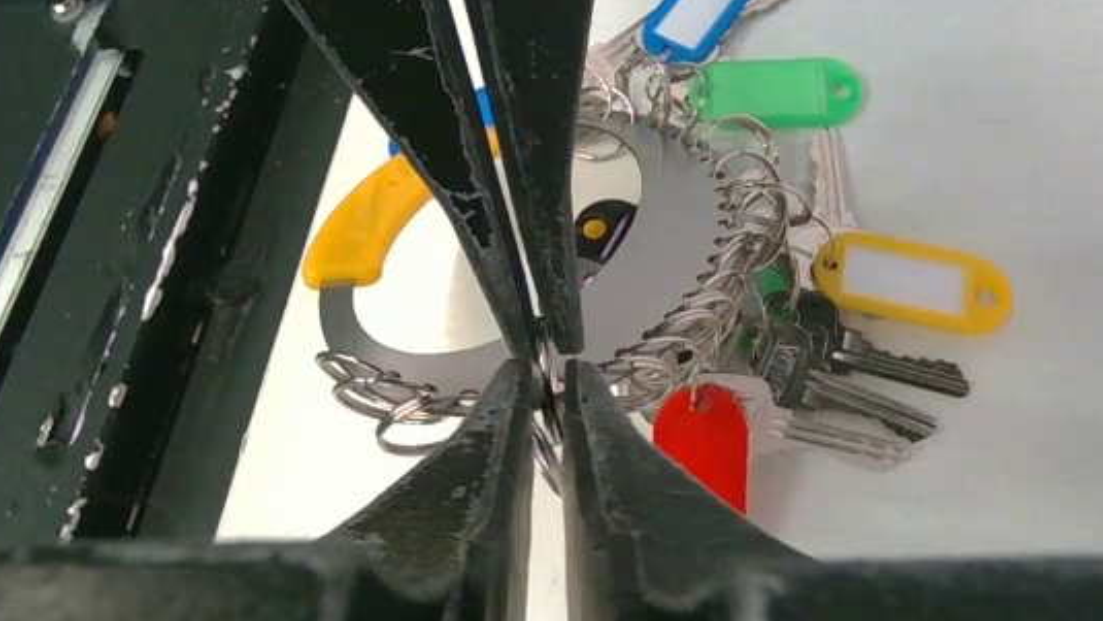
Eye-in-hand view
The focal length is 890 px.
<question>Which direction, right or left, gets the yellow tag at (928, 285) over to the red tag at (704, 421)?</question>
<answer>Left</answer>
<question>relative to the yellow tag at (928, 285), is the red tag at (704, 421) down or up in the photo</question>
<answer>Down</answer>
